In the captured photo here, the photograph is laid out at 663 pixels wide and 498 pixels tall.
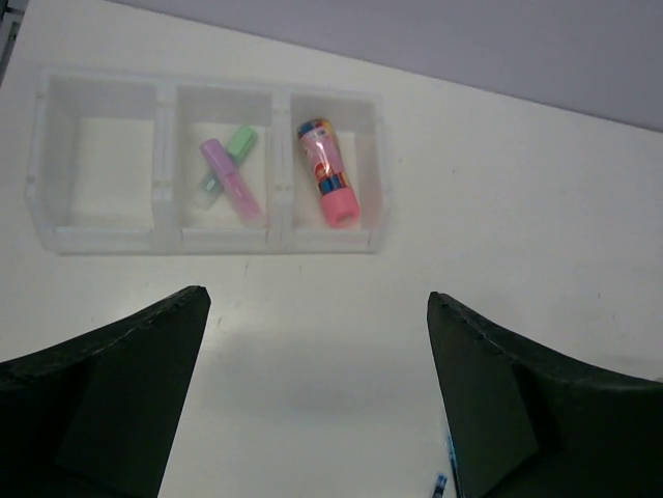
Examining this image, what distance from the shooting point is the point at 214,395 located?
17.43 inches

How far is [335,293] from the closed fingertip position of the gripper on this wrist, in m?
0.348

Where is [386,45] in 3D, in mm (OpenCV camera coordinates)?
(75, -280, 546)

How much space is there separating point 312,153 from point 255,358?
0.247 m

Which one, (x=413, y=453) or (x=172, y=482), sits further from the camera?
(x=413, y=453)

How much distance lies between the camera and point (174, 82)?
0.425 metres

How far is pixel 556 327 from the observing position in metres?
0.552

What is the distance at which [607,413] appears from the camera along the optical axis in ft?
0.171

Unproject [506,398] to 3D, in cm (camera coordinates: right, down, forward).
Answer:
(3.6, 3.0, 8.2)

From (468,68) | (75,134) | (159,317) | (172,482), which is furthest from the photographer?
(468,68)

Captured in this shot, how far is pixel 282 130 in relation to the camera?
44.2 cm

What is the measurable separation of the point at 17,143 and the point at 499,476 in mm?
559

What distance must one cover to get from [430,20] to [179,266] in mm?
424

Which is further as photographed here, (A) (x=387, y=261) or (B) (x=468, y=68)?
(B) (x=468, y=68)

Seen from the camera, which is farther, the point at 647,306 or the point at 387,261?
the point at 647,306

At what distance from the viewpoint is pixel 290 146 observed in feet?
1.441

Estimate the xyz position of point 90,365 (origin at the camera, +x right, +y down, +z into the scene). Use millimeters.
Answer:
(-48, 22, 80)

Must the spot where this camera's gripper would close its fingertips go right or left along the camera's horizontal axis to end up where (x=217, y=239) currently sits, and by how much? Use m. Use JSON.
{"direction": "left", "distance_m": 0.118}

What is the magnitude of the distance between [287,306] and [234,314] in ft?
0.201

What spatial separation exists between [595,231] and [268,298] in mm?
491

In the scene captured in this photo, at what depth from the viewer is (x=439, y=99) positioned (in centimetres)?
59.0

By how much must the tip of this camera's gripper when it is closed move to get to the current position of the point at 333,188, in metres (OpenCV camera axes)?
(0.008, -0.093, 0.331)

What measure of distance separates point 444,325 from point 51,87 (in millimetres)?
460

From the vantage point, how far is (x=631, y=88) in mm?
592

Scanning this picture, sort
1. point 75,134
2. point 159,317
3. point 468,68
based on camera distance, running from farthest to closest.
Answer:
point 468,68 > point 75,134 > point 159,317

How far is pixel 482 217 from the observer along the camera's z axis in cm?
56.4

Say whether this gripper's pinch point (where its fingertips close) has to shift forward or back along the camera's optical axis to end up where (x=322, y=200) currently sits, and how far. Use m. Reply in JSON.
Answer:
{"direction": "forward", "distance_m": 0.338}
